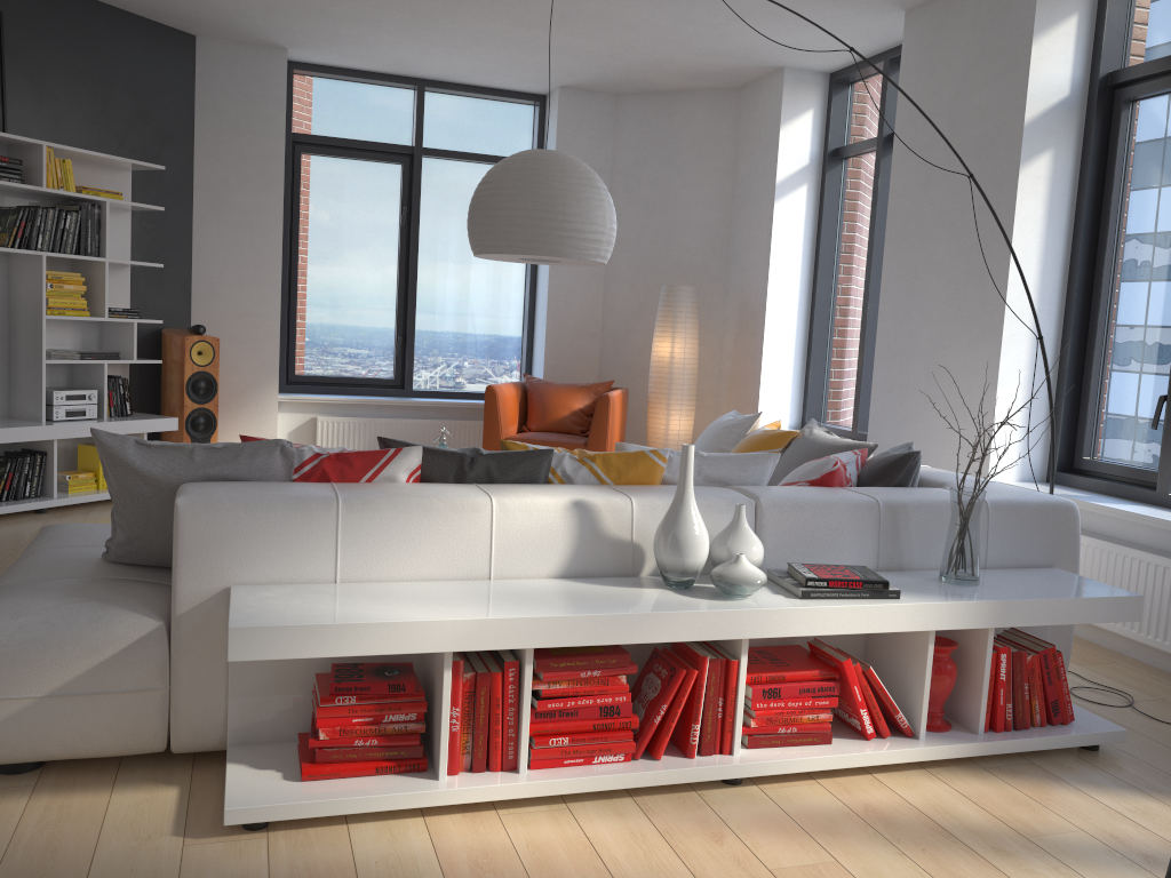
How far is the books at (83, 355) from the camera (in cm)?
609.1
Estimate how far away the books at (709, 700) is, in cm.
280.3
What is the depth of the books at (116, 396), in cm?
625.6
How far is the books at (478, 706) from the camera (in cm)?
261.7
